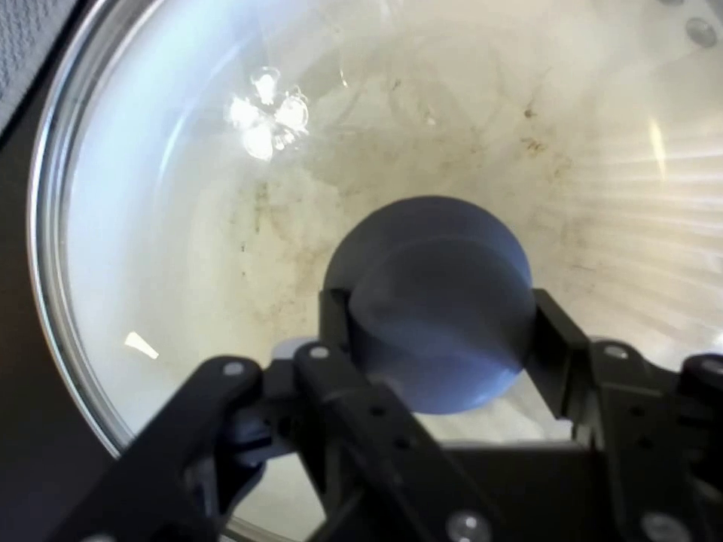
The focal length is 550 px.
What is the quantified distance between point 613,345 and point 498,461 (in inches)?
2.09

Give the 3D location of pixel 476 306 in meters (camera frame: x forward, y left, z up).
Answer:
(0.152, -0.031, -0.010)

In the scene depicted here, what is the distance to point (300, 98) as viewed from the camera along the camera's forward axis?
9.88 inches

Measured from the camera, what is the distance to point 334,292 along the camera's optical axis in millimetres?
159

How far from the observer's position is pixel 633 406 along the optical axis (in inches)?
3.98

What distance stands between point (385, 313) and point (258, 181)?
13.2cm

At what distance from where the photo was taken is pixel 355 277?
6.26 inches

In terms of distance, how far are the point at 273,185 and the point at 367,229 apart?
107mm

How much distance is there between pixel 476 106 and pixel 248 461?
197mm

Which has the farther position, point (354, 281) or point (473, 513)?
point (354, 281)

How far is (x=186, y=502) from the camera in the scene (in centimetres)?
8.2

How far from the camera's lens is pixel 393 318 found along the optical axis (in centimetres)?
15.1

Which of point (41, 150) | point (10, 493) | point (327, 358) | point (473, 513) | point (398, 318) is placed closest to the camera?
point (473, 513)

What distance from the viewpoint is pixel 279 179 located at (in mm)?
260

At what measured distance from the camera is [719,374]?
11.9 centimetres

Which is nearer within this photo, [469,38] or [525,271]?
[525,271]

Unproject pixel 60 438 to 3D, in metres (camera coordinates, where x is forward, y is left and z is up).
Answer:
(0.291, 0.163, -0.091)
